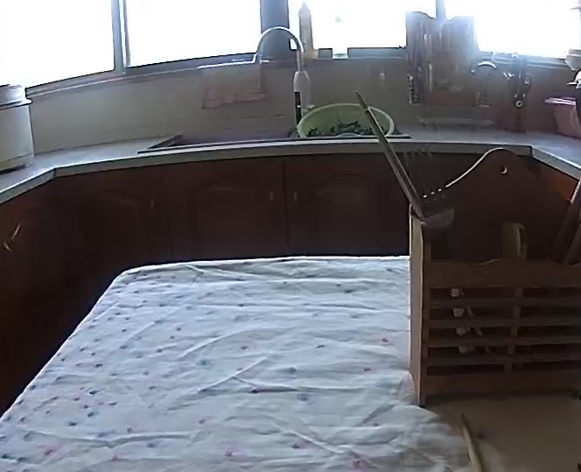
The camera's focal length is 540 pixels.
What's the distance to the flower-dotted tablecloth at (206,421) from the camera position? A rough figure will do.

38cm

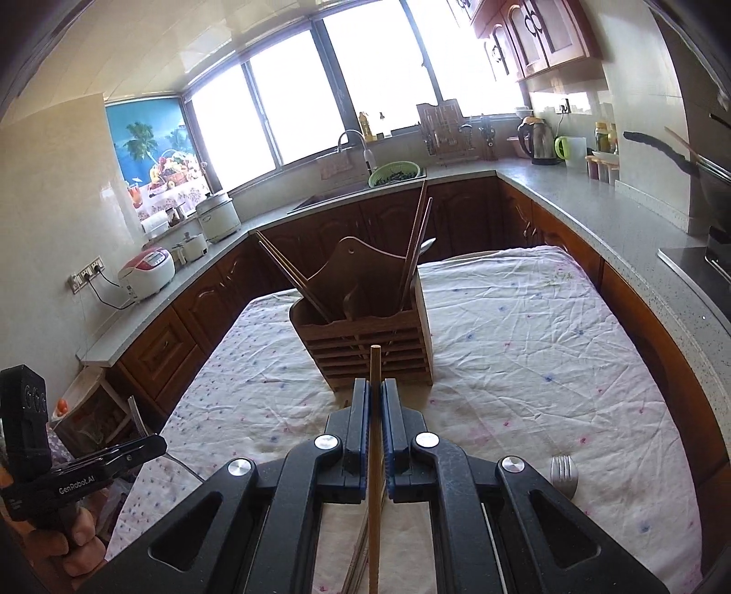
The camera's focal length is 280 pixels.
What's the distance to the sink at (329,201) from the camera position? A rough figure will do.

140cm

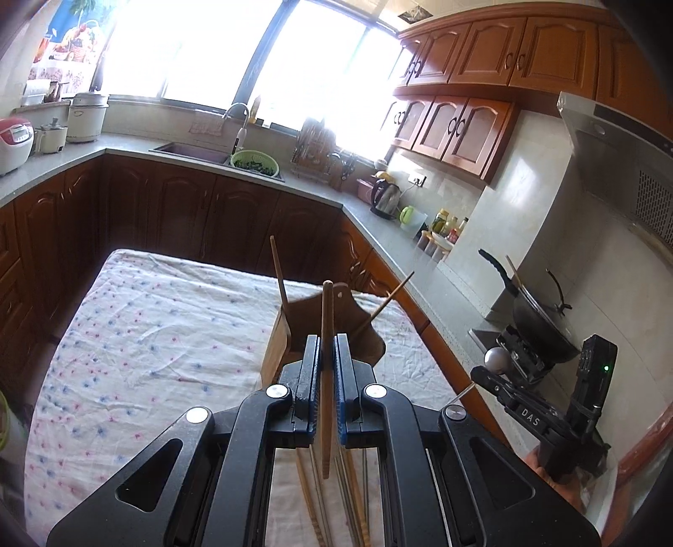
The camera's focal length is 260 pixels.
What's the distance to the spot at (141,178) from the camera position? A rough figure will do.

105cm

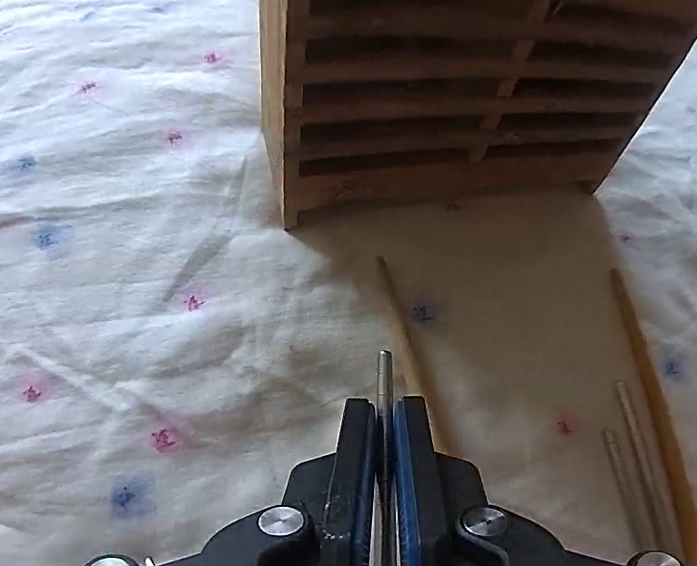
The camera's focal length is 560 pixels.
What's the distance to the spot at (407,460) from the camera position? A rough figure will do.

10cm

